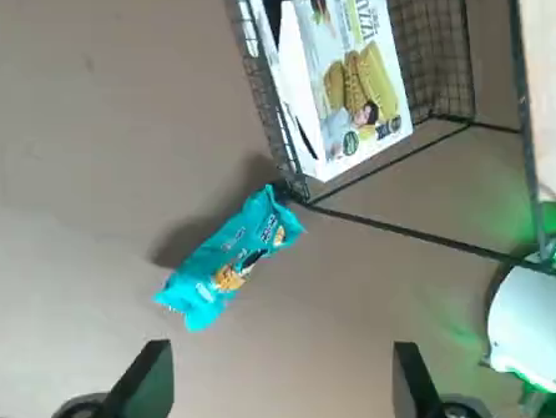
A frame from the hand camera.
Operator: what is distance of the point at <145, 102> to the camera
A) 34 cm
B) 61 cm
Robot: A)
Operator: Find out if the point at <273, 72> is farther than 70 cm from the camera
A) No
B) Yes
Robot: A)
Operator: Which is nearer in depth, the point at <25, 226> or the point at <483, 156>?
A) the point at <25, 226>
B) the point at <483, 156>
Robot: A)
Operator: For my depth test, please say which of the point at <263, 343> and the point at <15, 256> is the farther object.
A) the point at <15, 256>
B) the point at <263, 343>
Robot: B)
